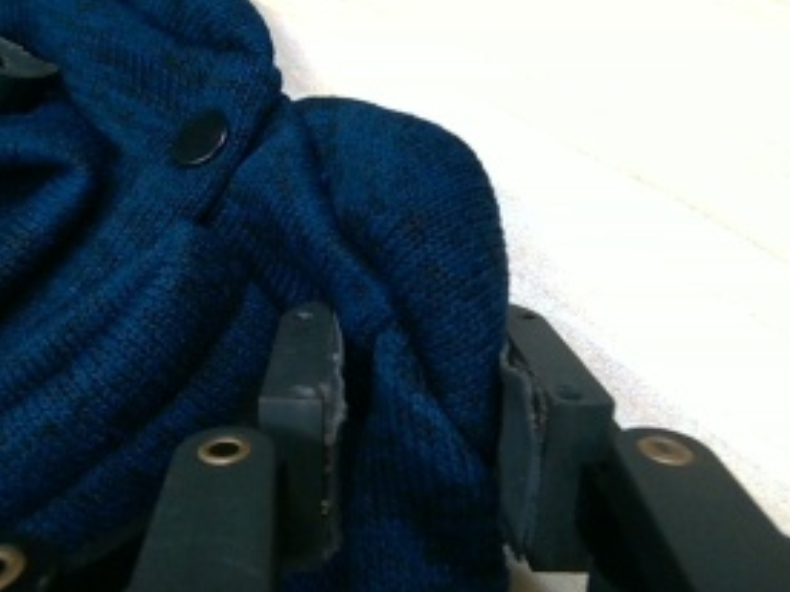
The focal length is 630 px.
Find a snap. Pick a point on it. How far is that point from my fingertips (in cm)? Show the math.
Where the fingertips would meet: at (401, 352), depth ≈ 11.2 cm
Snap: at (202, 133), depth ≈ 10.1 cm
Ahead = object depth − fingertip depth = 10.1 − 11.2 = -1.1 cm
Right of the fingertips ≈ -3.3 cm
Down from the fingertips ≈ -3.6 cm
Straight-line distance = √(ahead² + right² + down²) = √((-1.1)² + (-3.3)² + (-3.6)²) = 5.0 cm
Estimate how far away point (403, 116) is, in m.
0.10
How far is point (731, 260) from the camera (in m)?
0.11
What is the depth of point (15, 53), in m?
0.10
